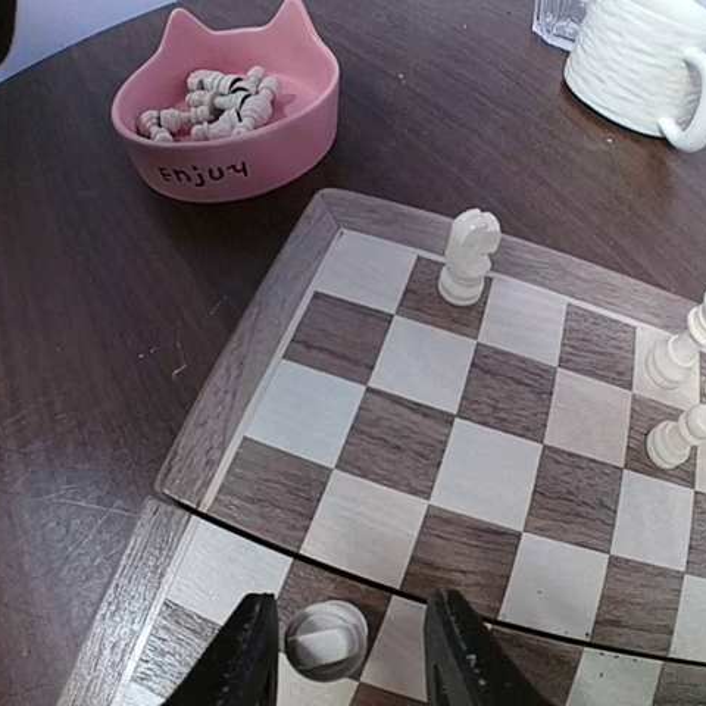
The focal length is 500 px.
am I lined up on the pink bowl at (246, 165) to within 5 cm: No
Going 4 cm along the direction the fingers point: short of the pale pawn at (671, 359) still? Yes
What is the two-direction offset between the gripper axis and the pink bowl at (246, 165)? Shift 4.9 cm left and 7.7 cm up.
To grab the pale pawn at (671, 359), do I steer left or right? Right!
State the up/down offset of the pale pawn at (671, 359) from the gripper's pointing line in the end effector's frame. Offset is 2.3 cm up.
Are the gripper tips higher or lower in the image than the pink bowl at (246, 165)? The gripper tips are lower in the image.
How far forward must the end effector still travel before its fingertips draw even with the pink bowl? I'd say 17.7 cm.
